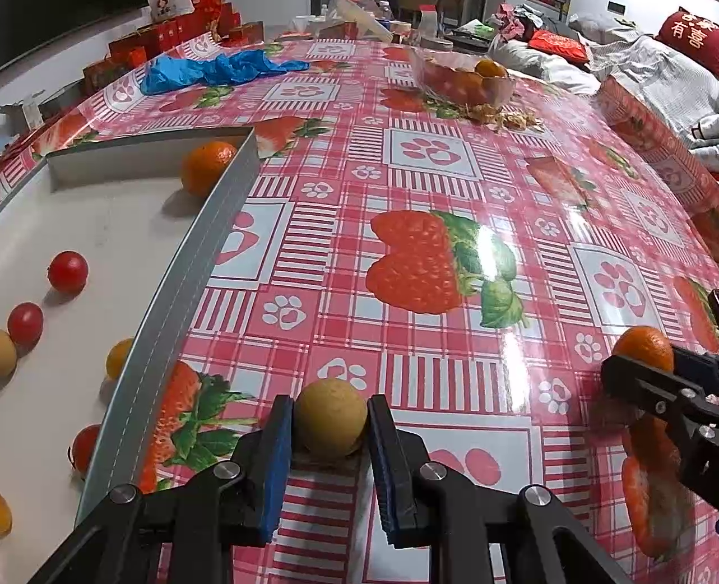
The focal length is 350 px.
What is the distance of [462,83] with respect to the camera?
0.993 ft

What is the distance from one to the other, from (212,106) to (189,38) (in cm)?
208.1

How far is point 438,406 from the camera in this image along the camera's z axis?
0.428 ft

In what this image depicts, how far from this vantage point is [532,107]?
39.4cm

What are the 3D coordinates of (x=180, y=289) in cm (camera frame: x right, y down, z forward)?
(-7.4, -0.2, 13.0)

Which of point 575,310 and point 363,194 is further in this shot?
point 363,194

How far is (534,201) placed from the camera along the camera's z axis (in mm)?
230

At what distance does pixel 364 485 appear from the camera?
0.359ft

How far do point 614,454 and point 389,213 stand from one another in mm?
180

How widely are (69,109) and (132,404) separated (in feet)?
6.553

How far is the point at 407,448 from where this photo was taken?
9.0 centimetres

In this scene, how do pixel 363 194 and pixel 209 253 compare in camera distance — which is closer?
pixel 209 253

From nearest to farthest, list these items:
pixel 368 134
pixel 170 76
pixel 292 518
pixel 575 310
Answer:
pixel 292 518, pixel 575 310, pixel 368 134, pixel 170 76

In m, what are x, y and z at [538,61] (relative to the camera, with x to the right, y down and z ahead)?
(1.001, -1.270, 1.401)

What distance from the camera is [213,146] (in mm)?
179

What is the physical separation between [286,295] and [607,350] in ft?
0.569

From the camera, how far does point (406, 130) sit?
0.280 metres

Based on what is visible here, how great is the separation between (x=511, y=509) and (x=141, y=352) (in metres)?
0.123

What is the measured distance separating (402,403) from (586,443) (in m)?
0.091

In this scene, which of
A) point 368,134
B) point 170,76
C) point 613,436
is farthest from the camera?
point 170,76

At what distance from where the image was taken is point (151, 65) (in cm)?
34.8

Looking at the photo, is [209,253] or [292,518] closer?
[292,518]

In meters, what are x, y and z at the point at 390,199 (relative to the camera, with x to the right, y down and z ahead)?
(0.020, -0.058, 0.211)
